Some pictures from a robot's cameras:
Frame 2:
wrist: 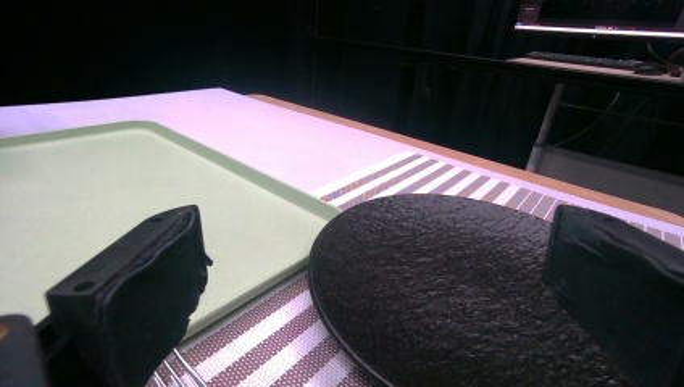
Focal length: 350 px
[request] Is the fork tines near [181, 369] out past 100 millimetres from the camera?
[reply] yes
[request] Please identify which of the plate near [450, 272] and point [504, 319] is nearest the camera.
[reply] point [504, 319]
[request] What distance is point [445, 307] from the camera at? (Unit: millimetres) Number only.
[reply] 203
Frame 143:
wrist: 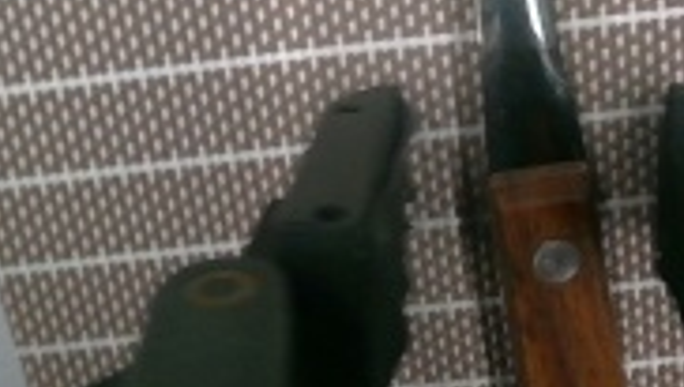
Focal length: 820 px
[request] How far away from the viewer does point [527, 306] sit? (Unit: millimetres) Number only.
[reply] 98
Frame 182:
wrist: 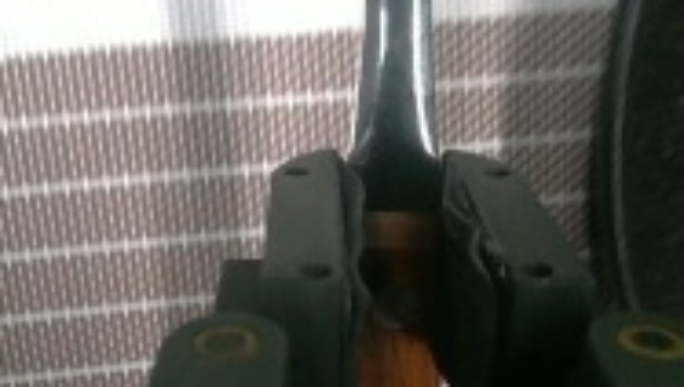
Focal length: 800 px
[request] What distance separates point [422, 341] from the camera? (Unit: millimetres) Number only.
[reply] 91
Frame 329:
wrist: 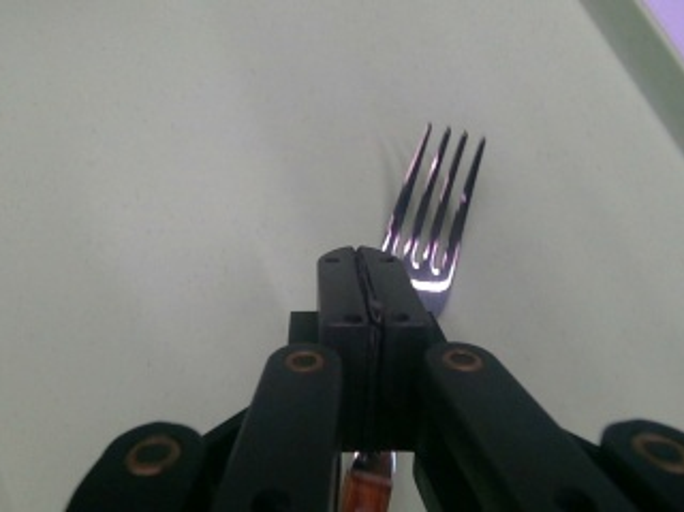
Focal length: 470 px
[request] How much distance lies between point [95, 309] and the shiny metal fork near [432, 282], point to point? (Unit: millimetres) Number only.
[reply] 110
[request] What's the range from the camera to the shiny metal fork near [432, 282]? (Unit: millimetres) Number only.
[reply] 154
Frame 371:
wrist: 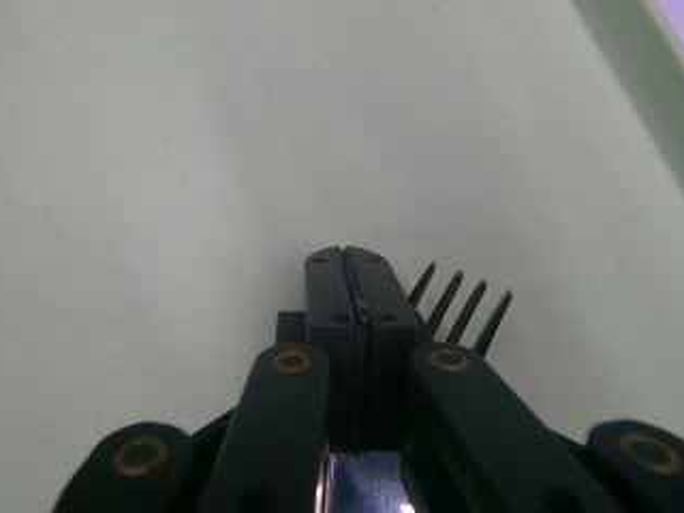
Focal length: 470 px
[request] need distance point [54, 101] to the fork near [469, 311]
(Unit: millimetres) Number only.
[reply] 121
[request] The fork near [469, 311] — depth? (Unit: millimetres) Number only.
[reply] 118
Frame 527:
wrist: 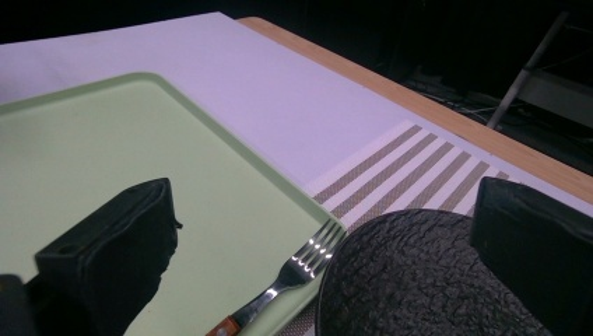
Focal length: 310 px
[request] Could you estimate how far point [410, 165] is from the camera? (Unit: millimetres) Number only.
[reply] 343
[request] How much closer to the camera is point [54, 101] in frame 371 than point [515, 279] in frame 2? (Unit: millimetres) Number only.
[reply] 111
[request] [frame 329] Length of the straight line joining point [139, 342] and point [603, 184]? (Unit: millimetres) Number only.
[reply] 164
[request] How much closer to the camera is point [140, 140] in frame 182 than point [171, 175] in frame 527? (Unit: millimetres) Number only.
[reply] 146
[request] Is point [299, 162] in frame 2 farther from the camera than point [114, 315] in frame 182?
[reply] yes
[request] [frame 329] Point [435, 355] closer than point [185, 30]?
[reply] yes
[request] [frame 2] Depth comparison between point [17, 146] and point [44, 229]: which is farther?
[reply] point [17, 146]
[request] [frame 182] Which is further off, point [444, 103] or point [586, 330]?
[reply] point [444, 103]
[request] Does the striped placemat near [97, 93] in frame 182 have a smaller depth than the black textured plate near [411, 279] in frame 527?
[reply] yes
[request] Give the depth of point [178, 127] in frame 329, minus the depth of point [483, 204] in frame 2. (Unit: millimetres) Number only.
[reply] -138
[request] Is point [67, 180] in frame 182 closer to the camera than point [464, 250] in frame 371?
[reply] no
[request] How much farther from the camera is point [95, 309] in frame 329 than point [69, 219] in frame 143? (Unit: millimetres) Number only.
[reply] 23
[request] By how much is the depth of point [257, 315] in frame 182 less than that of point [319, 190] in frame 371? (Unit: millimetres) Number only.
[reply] 46
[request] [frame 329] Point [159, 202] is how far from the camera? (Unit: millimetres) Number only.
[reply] 154
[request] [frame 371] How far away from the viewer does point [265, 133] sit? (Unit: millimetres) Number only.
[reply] 122
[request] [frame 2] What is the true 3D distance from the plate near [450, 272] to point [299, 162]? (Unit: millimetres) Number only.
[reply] 242
